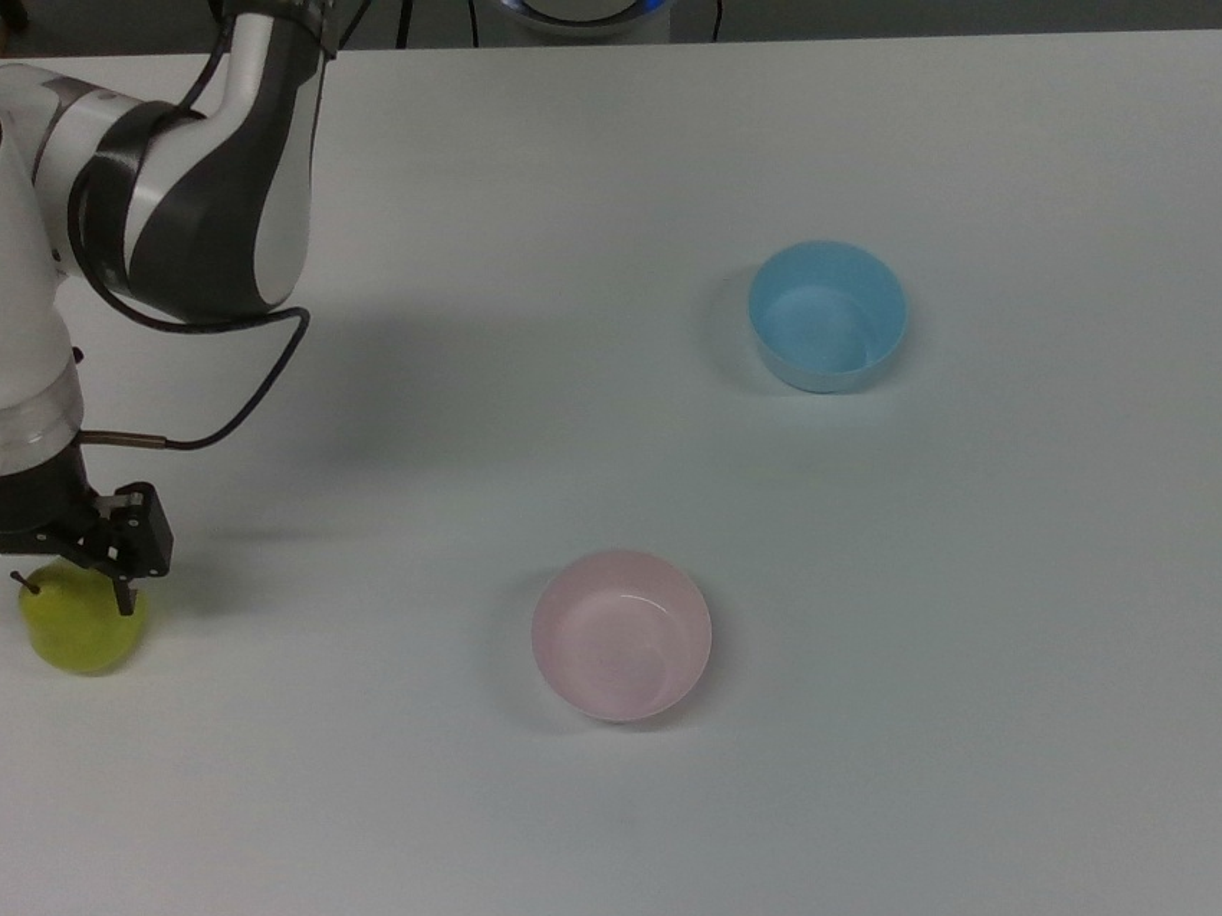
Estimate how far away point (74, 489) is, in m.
0.703
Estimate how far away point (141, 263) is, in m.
0.618
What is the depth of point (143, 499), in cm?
74.2
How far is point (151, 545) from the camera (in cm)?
75.3
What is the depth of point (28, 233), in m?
0.571
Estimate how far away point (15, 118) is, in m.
0.580
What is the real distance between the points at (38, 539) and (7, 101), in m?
0.255
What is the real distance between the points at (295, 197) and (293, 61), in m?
0.065
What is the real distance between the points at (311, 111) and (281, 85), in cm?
3.2
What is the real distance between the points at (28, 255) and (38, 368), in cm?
6.7
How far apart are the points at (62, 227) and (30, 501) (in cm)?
15.3
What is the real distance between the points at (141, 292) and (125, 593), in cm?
23.2
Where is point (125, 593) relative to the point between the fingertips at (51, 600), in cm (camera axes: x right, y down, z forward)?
5.3, -0.5, -1.5
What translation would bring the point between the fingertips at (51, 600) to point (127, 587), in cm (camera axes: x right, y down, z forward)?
5.6, -0.9, -1.8
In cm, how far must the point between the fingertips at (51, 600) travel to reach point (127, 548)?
7.0
